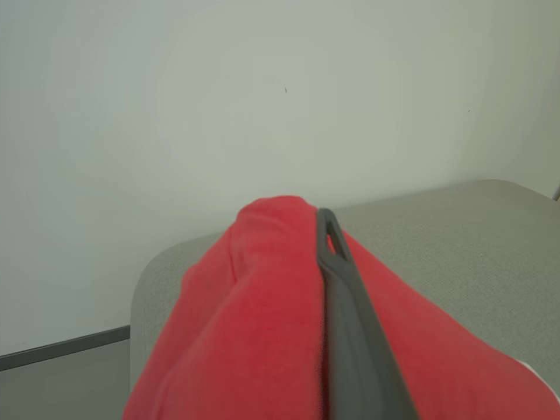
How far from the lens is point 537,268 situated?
49.0 cm

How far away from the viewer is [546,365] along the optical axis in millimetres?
343

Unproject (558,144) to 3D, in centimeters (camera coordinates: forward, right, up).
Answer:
(85.8, 92.1, 21.8)

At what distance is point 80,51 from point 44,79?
6.8cm

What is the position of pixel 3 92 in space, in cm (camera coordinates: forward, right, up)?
(41.3, -39.4, 16.7)

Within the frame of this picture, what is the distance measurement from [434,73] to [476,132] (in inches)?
10.09

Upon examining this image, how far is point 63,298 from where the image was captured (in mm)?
657

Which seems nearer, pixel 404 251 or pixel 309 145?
pixel 404 251

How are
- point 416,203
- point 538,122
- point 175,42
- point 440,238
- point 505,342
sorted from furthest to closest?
point 538,122
point 416,203
point 440,238
point 175,42
point 505,342

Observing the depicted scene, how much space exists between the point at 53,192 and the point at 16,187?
0.174 feet

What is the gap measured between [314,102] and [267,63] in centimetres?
11.7

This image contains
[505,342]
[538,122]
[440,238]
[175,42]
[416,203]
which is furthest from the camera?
[538,122]

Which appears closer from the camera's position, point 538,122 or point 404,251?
point 404,251

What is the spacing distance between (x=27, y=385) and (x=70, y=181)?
0.449 m

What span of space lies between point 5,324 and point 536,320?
1.035m

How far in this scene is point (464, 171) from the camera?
31.65 inches

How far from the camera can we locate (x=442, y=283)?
452 millimetres

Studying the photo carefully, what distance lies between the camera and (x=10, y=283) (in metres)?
0.595

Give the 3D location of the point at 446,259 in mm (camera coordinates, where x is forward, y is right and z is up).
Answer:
(496, 301, -90)

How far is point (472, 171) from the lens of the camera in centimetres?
81.7

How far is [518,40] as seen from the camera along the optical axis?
599 millimetres

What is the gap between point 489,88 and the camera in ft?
2.145
